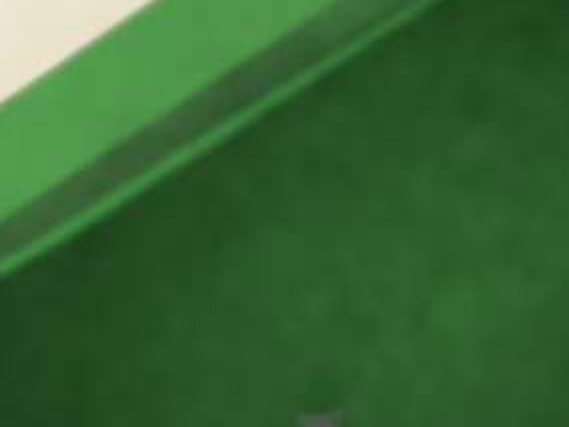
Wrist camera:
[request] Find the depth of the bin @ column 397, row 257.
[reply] That's 5.6 in.
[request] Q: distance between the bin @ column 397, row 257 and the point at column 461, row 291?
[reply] It's about 0.4 in.
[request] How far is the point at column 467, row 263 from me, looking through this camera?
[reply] Somewhere near 5.6 in.
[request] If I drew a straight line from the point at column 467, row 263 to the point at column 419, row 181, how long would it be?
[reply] Estimated: 0.5 in.
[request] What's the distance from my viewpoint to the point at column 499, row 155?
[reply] Roughly 5.6 in from the viewpoint.
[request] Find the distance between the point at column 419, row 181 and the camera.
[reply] I'd estimate 5.6 in.
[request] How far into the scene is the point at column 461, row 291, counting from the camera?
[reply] I'd estimate 5.6 in.
